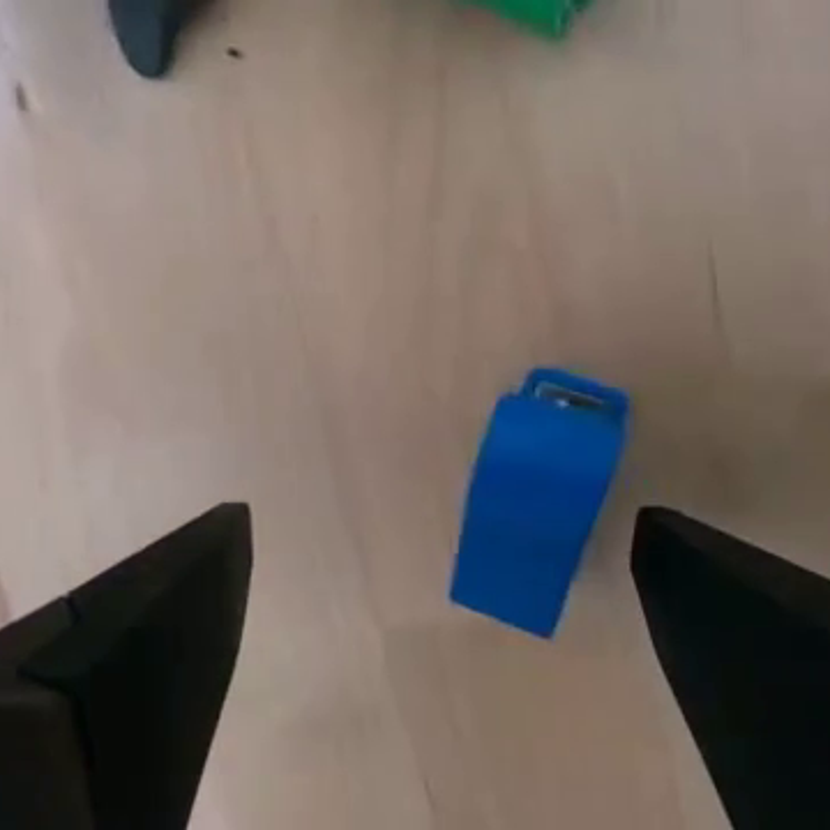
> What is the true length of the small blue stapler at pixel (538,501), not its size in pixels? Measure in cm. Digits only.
4.0
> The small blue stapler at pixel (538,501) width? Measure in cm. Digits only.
1.9
